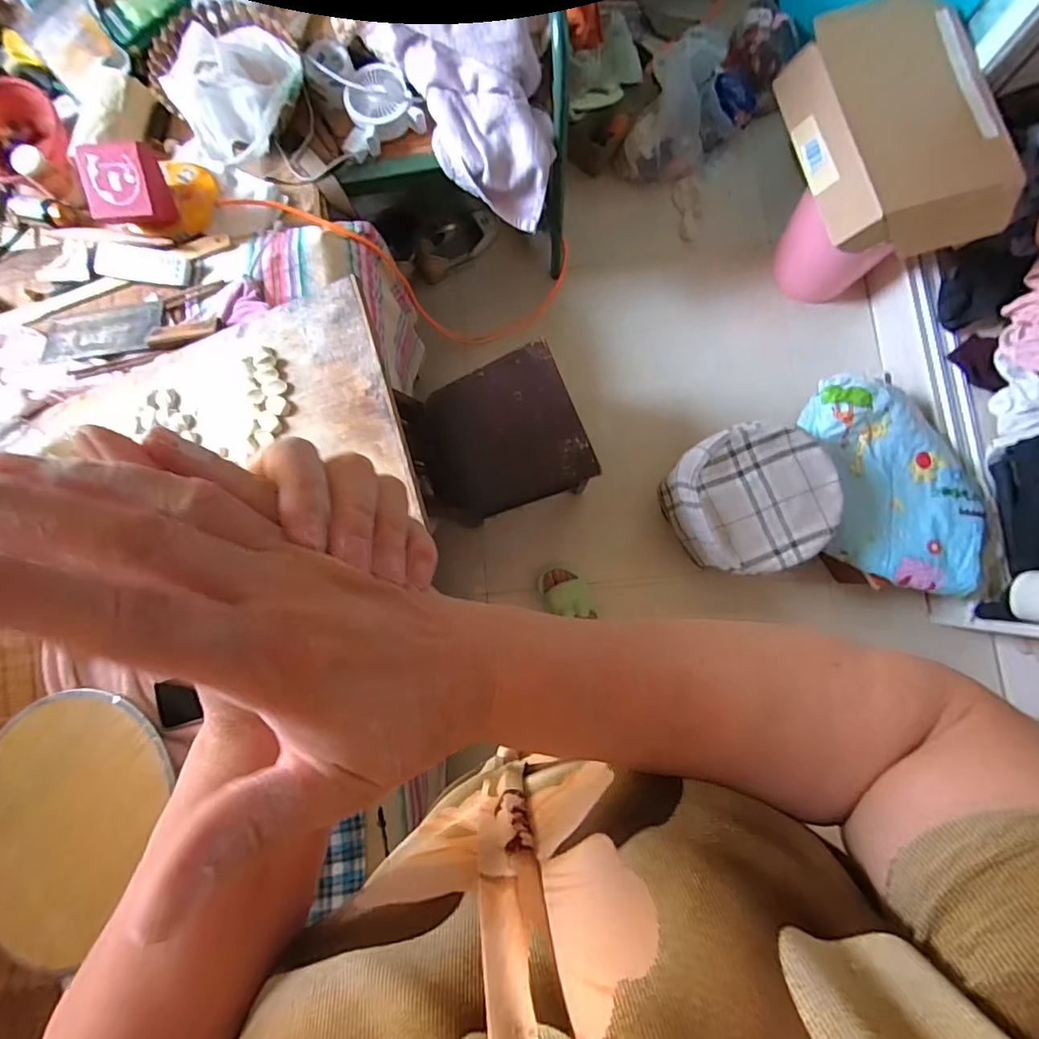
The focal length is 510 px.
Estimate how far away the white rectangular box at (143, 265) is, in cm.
85.1
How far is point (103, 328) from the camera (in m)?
0.829
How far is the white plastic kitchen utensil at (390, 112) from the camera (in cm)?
92.4
